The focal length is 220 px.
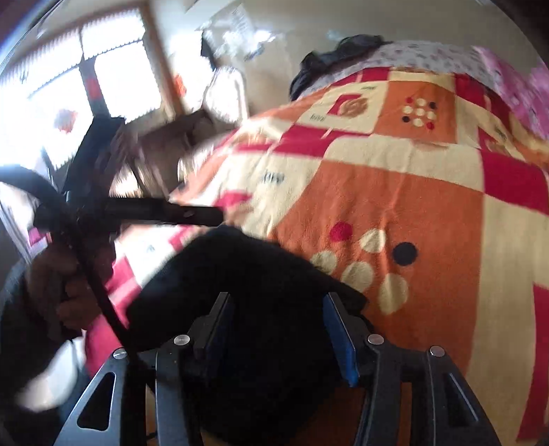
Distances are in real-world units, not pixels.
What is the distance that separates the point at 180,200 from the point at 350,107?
605mm

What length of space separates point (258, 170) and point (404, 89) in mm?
629

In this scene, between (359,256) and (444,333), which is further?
(359,256)

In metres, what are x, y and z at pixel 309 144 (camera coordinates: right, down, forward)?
(0.060, -0.135, 0.352)

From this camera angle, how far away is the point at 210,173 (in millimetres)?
465

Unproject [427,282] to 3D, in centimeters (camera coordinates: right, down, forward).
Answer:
(12.5, 4.5, 13.9)

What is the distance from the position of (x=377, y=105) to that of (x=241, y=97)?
116.1cm

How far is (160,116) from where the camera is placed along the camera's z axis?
2099mm

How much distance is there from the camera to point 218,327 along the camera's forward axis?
8.3 centimetres

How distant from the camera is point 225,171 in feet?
1.427

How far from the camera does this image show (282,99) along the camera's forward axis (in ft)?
4.462

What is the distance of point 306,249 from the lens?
8.41 inches

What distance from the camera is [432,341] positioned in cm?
10.1

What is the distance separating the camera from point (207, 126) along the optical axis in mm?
1885

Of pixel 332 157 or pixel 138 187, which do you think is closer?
pixel 332 157

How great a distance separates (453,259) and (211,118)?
1.948 meters

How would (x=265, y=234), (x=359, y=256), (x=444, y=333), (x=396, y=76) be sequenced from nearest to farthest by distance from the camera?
1. (x=444, y=333)
2. (x=359, y=256)
3. (x=265, y=234)
4. (x=396, y=76)
